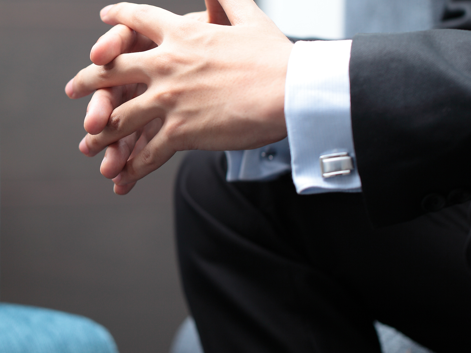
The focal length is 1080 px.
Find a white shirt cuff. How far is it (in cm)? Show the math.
Position in the image: (320, 115)
Endpoints: (318, 42), (322, 191)
Apparent span = √((322 − 318)² + (191 − 42)²) = 149 px
Actual span ≈ 9.5 cm
Depth = focal length × actual span / apparent span = 1080 × 9.5 / 149 = 68.9 cm
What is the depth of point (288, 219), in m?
0.810
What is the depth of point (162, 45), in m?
0.712
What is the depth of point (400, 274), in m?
0.755
